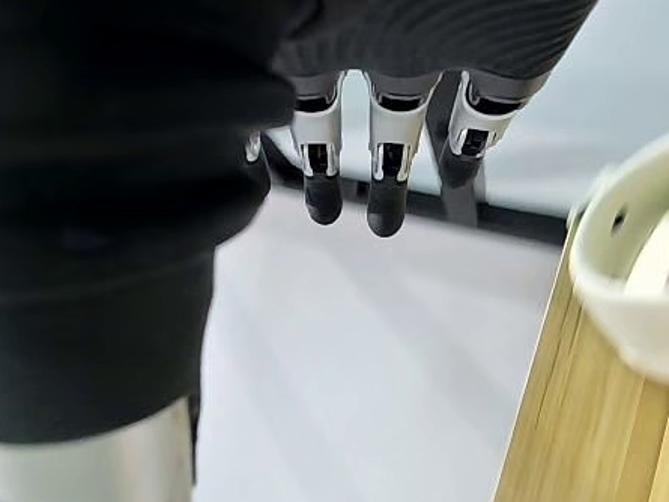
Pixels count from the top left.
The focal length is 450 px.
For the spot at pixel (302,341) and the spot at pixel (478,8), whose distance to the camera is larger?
The spot at pixel (302,341)
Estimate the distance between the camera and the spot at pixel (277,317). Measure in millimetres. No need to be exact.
453 mm
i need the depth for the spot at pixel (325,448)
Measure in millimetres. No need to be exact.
399 mm
